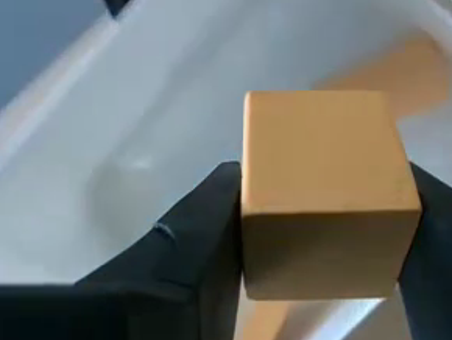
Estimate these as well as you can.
Give your best guess for how wide the orange cube is.
Answer:
Around 30 millimetres
